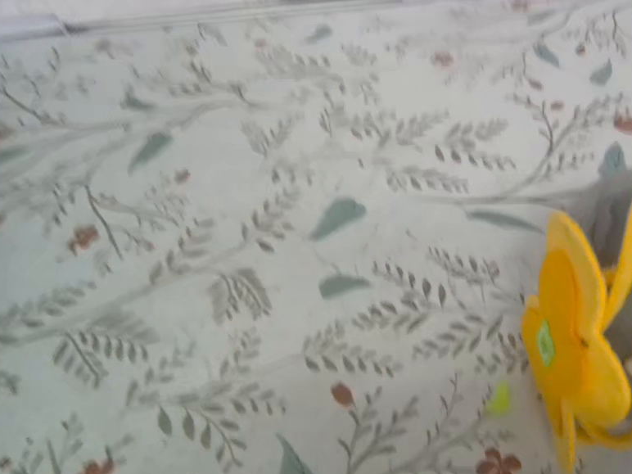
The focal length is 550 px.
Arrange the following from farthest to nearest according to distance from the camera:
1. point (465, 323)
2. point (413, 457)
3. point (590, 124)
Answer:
1. point (590, 124)
2. point (465, 323)
3. point (413, 457)

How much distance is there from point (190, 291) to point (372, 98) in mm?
151

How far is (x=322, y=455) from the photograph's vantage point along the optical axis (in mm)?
204

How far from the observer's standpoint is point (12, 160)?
1.137 feet

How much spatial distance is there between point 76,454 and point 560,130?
26.0cm

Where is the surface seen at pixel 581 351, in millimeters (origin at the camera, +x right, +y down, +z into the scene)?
(73, 30, 141)

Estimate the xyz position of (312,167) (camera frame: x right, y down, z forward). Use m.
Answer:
(0.001, -0.035, 0.305)

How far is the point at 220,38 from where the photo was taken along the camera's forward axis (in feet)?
1.334

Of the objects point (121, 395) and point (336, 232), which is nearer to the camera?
point (121, 395)

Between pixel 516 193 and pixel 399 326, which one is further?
pixel 516 193

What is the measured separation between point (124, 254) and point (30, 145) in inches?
4.28

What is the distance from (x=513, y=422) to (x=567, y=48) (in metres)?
0.254

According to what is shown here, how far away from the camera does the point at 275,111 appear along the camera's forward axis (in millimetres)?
343

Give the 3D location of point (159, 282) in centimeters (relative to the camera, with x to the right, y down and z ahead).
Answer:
(-6.4, 1.8, 27.2)

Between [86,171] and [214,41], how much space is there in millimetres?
129

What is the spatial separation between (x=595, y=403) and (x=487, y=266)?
10.9 centimetres

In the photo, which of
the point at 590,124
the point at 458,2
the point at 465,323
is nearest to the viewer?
the point at 465,323

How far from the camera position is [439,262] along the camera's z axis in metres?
0.247

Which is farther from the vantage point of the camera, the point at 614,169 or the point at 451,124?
the point at 451,124

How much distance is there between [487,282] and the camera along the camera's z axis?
0.235 meters

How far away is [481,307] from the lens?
0.227 metres

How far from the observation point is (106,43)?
420 millimetres

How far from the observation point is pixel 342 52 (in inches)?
14.72
